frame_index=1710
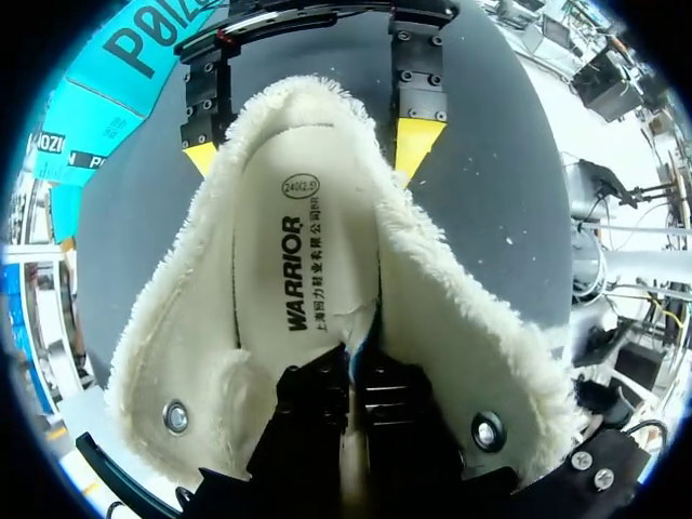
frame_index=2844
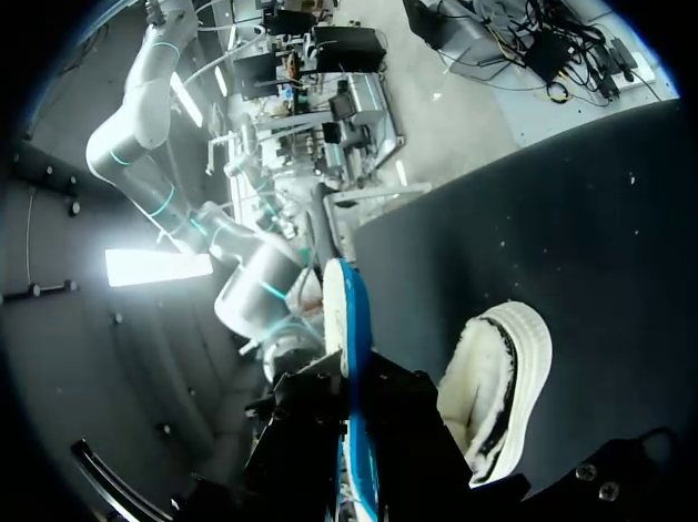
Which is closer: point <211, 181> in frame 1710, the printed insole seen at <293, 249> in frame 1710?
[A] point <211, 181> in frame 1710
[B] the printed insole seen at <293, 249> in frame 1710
[A] point <211, 181> in frame 1710
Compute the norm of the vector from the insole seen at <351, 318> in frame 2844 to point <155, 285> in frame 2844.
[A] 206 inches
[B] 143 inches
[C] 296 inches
[B] 143 inches
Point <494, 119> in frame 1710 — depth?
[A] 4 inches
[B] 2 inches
[A] 4 inches
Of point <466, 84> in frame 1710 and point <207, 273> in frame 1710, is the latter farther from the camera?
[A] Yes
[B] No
[B] No
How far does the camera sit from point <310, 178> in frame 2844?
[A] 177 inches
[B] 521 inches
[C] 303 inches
[A] 177 inches
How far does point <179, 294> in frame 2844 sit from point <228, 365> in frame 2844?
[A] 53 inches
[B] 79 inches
[B] 79 inches
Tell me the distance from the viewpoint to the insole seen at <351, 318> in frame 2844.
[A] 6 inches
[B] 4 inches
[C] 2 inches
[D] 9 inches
[B] 4 inches
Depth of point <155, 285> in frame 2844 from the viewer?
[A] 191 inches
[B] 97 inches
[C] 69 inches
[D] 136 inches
[B] 97 inches
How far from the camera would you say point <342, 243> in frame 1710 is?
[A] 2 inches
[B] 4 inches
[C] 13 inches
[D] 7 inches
[B] 4 inches
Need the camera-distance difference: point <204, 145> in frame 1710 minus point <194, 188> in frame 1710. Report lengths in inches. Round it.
-2 inches
